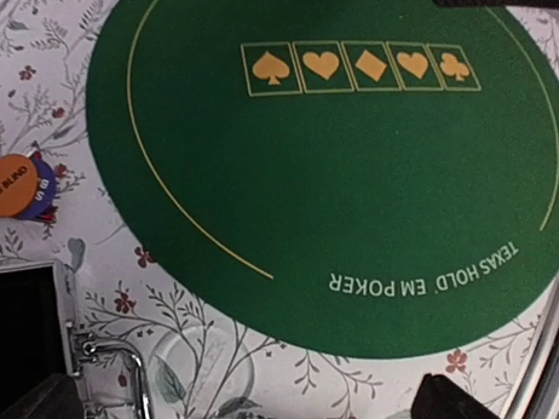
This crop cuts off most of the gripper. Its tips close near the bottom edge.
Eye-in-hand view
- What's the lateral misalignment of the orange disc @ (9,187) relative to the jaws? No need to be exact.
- left 17 cm
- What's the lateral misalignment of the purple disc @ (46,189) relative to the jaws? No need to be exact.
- left 14 cm
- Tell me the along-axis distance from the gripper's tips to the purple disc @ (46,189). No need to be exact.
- roughly 18 cm
